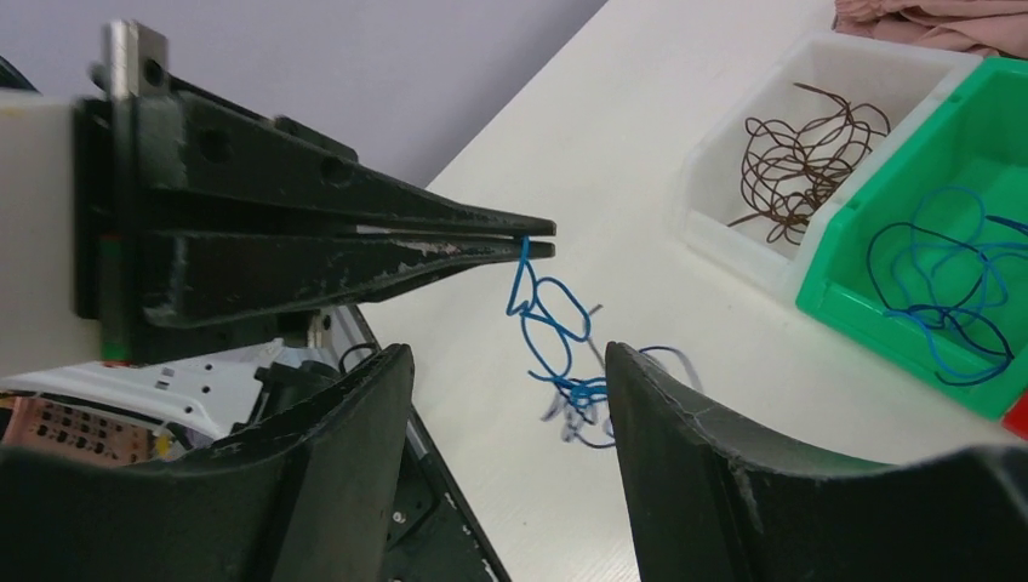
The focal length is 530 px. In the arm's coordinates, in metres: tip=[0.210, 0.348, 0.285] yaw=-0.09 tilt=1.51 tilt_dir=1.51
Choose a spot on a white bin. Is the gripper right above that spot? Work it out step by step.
White bin: pixel (901, 78)
Spot straight below the gripper: (720, 525)
Gap right in the image ≈ 0.198 m
Gap up in the image ≈ 0.258 m
Image right, in the arm's axes = (cos(yaw), sin(yaw)) = (cos(-0.09), sin(-0.09)) = (0.996, -0.090)
Image up, in the arm's axes = (-sin(yaw), cos(yaw)) = (0.090, 0.996)
Move = gap right × image right + gap up × image up = 0.198 × (0.996, -0.090) + 0.258 × (0.090, 0.996) = (0.220, 0.239) m
Goal = tip + move = (0.210, 0.348) + (0.220, 0.239) = (0.430, 0.587) m
Length of the move = √(0.220² + 0.239²) = 0.325 m
Lined up (within 0.02 m)? 0.325 ≥ 0.02, so no
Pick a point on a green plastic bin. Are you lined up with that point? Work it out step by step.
Green plastic bin: pixel (965, 150)
Spot straight below the gripper: (720, 525)
Gap right in the image ≈ 0.216 m
Gap up in the image ≈ 0.207 m
Image right, in the arm's axes = (cos(yaw), sin(yaw)) = (cos(-0.09), sin(-0.09)) = (0.996, -0.090)
Image up, in the arm's axes = (-sin(yaw), cos(yaw)) = (0.090, 0.996)
Move = gap right × image right + gap up × image up = 0.216 × (0.996, -0.090) + 0.207 × (0.090, 0.996) = (0.234, 0.187) m
Goal = tip + move = (0.210, 0.348) + (0.234, 0.187) = (0.444, 0.535) m
Length of the move = √(0.234² + 0.187²) = 0.300 m
Lined up (within 0.02 m)? 0.300 ≥ 0.02, so no
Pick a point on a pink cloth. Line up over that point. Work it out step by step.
Pink cloth: pixel (980, 27)
Spot straight below the gripper: (720, 525)
Gap right in the image ≈ 0.251 m
Gap up in the image ≈ 0.282 m
Image right, in the arm's axes = (cos(yaw), sin(yaw)) = (cos(-0.09), sin(-0.09)) = (0.996, -0.090)
Image up, in the arm's axes = (-sin(yaw), cos(yaw)) = (0.090, 0.996)
Move = gap right × image right + gap up × image up = 0.251 × (0.996, -0.090) + 0.282 × (0.090, 0.996) = (0.275, 0.258) m
Goal = tip + move = (0.210, 0.348) + (0.275, 0.258) = (0.485, 0.606) m
Length of the move = √(0.275² + 0.258²) = 0.377 m
Lined up already (within 0.02 m)? 0.377 ≥ 0.02, so no
